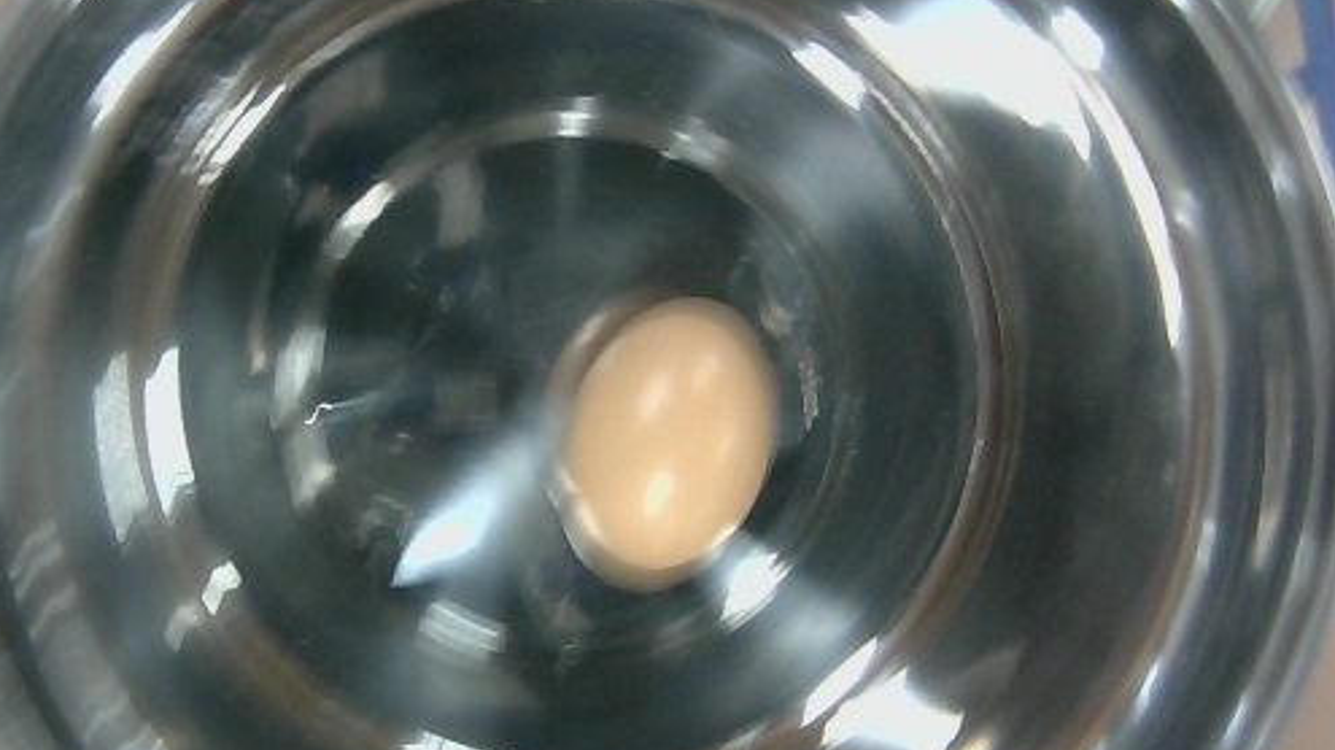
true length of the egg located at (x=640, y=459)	75 mm
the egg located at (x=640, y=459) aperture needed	51 mm
